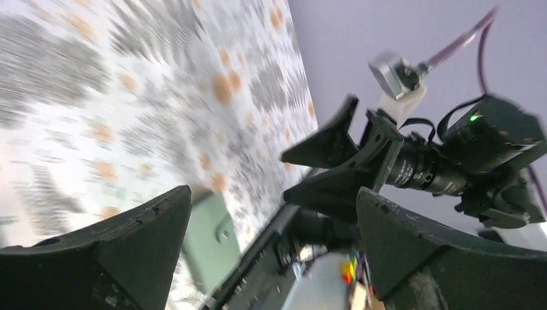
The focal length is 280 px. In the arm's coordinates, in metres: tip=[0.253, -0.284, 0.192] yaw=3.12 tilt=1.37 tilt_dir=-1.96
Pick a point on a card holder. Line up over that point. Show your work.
Card holder: pixel (211, 252)
Where the gripper would land: (89, 208)
Offset right in the picture ≈ 0.147 m
Offset up in the picture ≈ -0.040 m
Picture right, in the arm's axes = (cos(yaw), sin(yaw)) = (cos(3.12), sin(3.12)) = (-1.000, 0.022)
Picture up, in the arm's axes = (-sin(yaw), cos(yaw)) = (-0.022, -1.000)
Move = offset right · picture right + offset up · picture up = 0.147 · (-1.000, 0.022) + (-0.040) · (-0.022, -1.000) = (-0.146, 0.043) m
New position = tip + move = (0.253, -0.284) + (-0.146, 0.043) = (0.107, -0.241) m
Length of the move = √((-0.146)² + 0.043²) = 0.152 m
Already lined up (within 0.02 m)? 0.152 ≥ 0.02, so no
